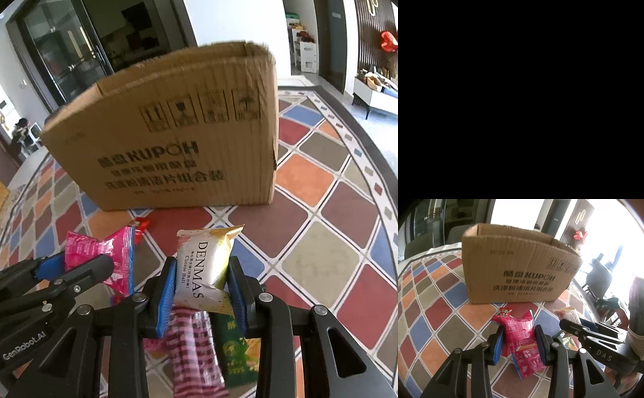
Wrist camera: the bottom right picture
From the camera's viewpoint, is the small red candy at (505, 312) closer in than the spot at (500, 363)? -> No.
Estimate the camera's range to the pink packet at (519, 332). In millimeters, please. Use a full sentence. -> The pink packet at (519, 332) is at a depth of 103 mm.
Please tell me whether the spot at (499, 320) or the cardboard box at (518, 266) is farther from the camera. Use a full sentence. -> Given the spot at (499, 320) and the cardboard box at (518, 266), the farther one from the lens is the cardboard box at (518, 266).
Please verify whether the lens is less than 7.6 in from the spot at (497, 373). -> Yes.
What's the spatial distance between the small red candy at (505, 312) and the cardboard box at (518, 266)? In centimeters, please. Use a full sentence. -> Taking depth into account, the small red candy at (505, 312) and the cardboard box at (518, 266) are 10 cm apart.
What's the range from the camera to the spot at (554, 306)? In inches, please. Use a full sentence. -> Relative to the camera, the spot at (554, 306) sits at a depth of 10 in.
